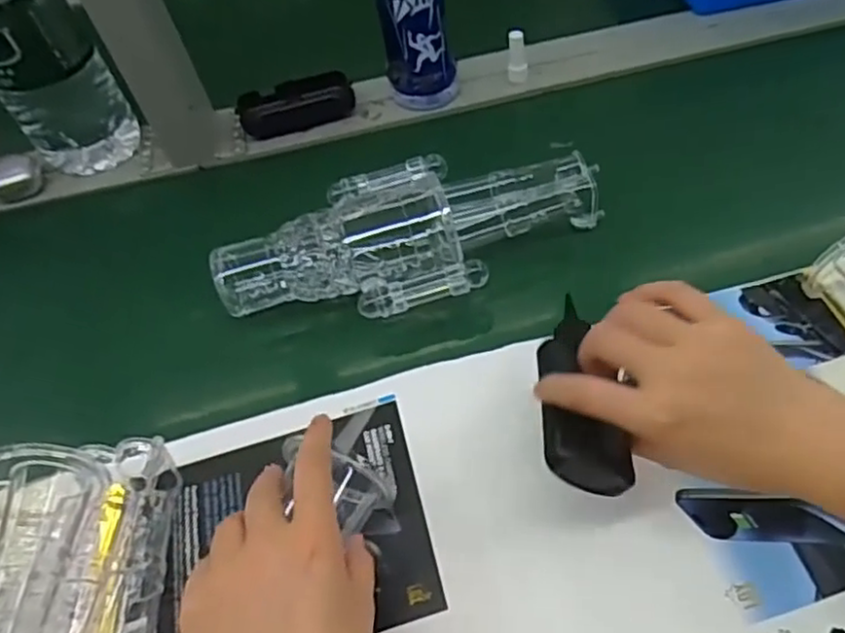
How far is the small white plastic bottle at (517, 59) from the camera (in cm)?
69.0
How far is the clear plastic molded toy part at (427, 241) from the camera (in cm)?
53.1
